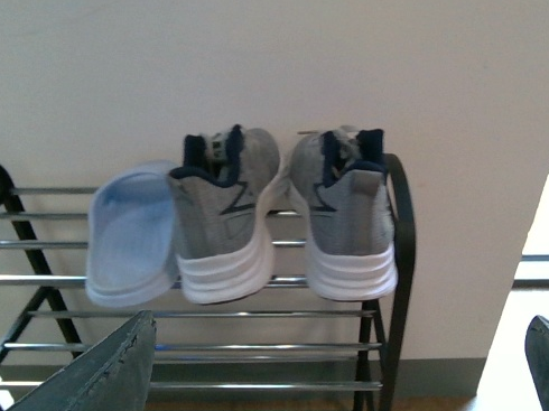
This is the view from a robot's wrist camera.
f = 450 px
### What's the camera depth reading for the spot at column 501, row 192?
Looks like 23.7 inches.

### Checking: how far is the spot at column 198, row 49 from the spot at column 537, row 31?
roughly 15.5 inches

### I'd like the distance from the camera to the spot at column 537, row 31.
Estimated at 19.8 inches.

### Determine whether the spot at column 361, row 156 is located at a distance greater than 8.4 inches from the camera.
Yes

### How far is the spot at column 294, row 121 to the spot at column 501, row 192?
I get 12.0 inches.

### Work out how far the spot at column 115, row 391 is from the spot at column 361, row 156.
I get 13.0 inches.

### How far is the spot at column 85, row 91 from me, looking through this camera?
That's 22.5 inches.

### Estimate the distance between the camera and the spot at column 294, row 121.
Roughly 22.6 inches from the viewpoint.

